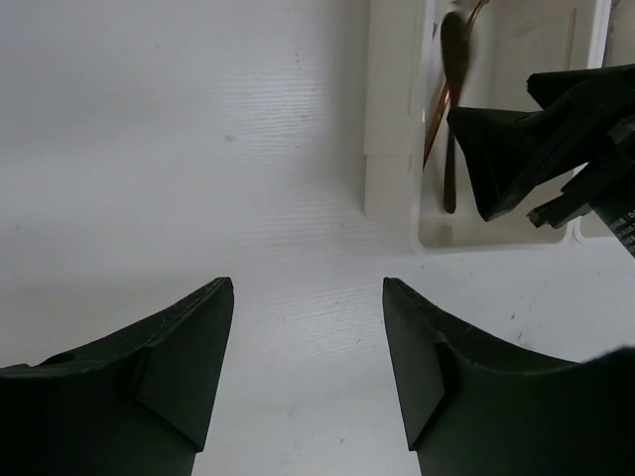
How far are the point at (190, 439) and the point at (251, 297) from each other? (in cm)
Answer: Around 21.6cm.
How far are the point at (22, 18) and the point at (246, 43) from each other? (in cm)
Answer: Around 13.8cm.
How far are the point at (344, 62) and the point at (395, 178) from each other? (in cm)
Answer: Around 11.1cm.
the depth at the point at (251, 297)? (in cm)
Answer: About 31.6cm from the camera.
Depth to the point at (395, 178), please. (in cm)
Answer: 27.0cm.
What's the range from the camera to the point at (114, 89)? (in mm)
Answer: The depth is 262mm.
